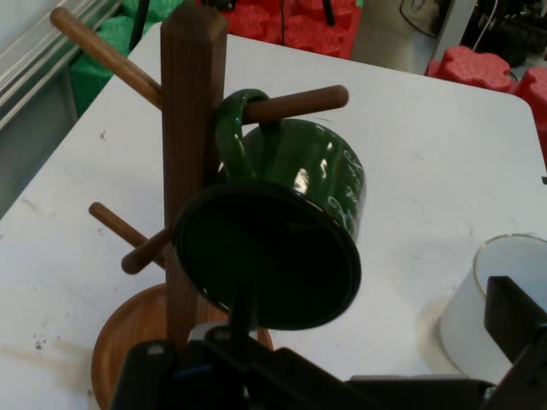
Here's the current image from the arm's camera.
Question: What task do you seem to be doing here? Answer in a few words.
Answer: Hanging or removing a mug

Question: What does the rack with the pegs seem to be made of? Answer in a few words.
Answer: Brown wood

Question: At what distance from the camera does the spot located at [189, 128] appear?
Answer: Estimated at 23.8 cm.

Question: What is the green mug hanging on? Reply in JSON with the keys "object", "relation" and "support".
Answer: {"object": "green mug", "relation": "hanging on", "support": "peg of the wooden rack"}

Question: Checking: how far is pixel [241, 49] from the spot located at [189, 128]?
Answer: roughly 62.3 cm

